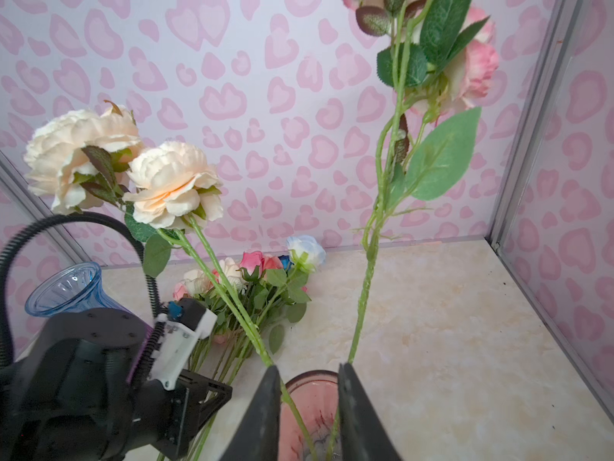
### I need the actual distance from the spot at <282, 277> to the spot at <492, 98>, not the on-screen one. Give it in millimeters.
About 529 mm

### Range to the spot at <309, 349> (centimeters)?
About 49.2 cm

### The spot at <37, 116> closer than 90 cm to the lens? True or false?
True

